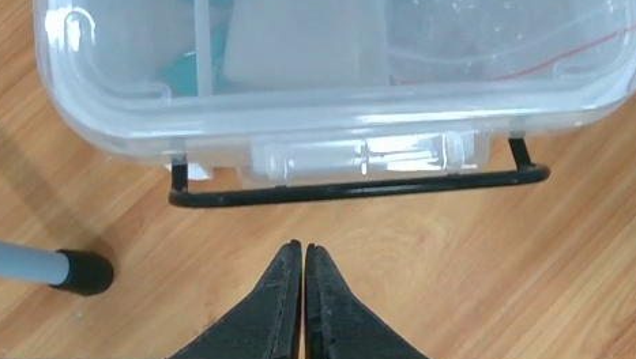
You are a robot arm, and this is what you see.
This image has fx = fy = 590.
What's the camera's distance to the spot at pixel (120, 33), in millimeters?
154 millimeters, roughly.
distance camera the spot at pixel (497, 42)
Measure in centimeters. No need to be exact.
The spot at pixel (497, 42) sits about 17 centimeters away.
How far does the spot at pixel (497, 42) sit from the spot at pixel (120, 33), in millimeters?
It comes to 103 millimeters.
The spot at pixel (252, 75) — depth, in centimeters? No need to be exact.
16 centimeters, roughly.
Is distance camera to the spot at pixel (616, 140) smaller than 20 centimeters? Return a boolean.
False
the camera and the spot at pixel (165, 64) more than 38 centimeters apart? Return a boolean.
False
